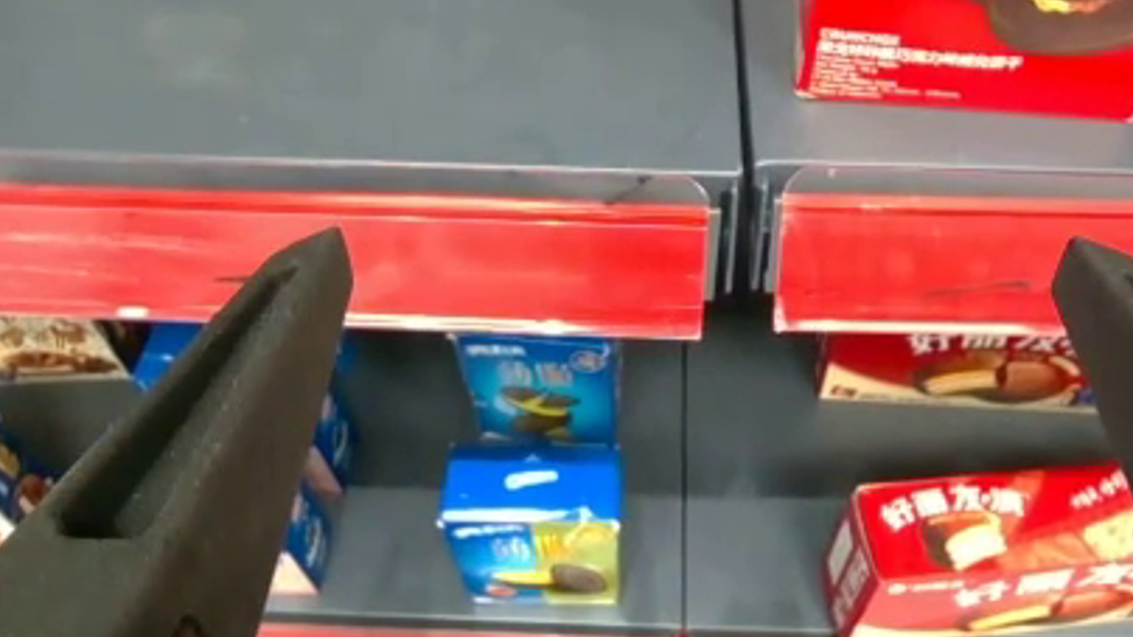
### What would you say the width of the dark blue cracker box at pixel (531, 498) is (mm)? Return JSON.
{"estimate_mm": 95}

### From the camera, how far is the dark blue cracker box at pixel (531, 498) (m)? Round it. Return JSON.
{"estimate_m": 0.49}

